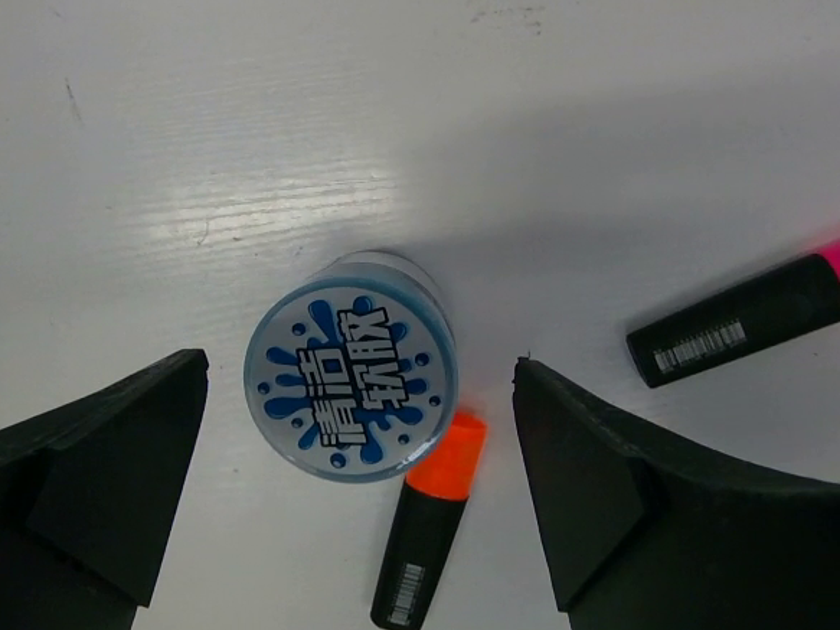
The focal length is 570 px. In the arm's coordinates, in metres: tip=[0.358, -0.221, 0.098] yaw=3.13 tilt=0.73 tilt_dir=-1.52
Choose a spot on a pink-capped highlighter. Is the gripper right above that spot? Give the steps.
Pink-capped highlighter: at (790, 300)
Where the gripper would land: (360, 355)
Gap right in the picture ~ 0.152 m
Gap up in the picture ~ 0.012 m
Picture right, in the arm's axes = (cos(yaw), sin(yaw)) = (cos(3.13), sin(3.13)) = (-1.000, 0.012)
Picture up, in the arm's axes = (-sin(yaw), cos(yaw)) = (-0.012, -1.000)
Move = gap right * picture right + gap up * picture up = 0.152 * (-1.000, 0.012) + 0.012 * (-0.012, -1.000) = (-0.152, -0.010) m
Goal = tip + move = (0.358, -0.221) + (-0.152, -0.010) = (0.206, -0.231) m
Length of the move = sqrt((-0.152)**2 + (-0.010)**2) = 0.152 m
Lined up (within 0.02 m)? 0.152 >= 0.02, so no
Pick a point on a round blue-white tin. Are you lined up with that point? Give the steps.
Round blue-white tin: at (352, 372)
Where the gripper would land: (360, 355)
Gap right in the picture ~ -0.002 m
Gap up in the picture ~ -0.005 m
Picture right, in the arm's axes = (cos(yaw), sin(yaw)) = (cos(3.13), sin(3.13)) = (-1.000, 0.012)
Picture up, in the arm's axes = (-sin(yaw), cos(yaw)) = (-0.012, -1.000)
Move = gap right * picture right + gap up * picture up = -0.002 * (-1.000, 0.012) + (-0.005) * (-0.012, -1.000) = (0.002, 0.005) m
Goal = tip + move = (0.358, -0.221) + (0.002, 0.005) = (0.360, -0.216) m
Length of the move = sqrt(0.002**2 + 0.005**2) = 0.005 m
Lined up (within 0.02 m)? 0.005 < 0.02, so yes
